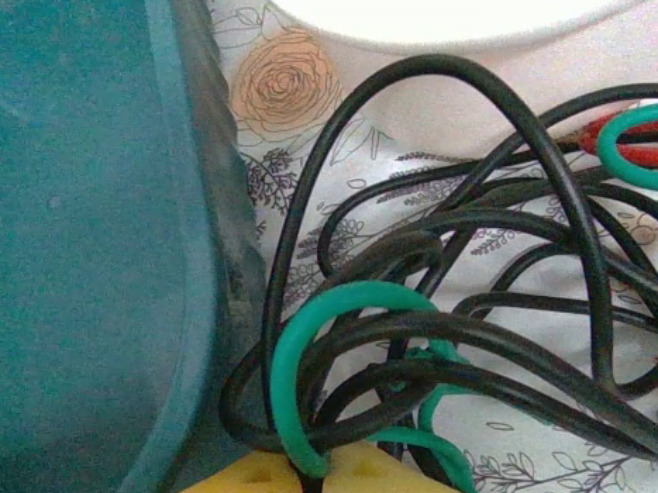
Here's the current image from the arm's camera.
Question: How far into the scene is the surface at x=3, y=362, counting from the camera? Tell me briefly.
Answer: Depth: 17.0 centimeters.

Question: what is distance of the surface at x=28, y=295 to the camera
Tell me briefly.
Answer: About 17.7 centimeters.

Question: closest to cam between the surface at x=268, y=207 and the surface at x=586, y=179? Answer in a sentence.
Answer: The surface at x=586, y=179 is nearer.

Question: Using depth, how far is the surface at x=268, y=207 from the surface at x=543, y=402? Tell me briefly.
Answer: 10.2 centimeters or so.

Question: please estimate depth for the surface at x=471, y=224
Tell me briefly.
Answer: 10.8 centimeters from the camera.

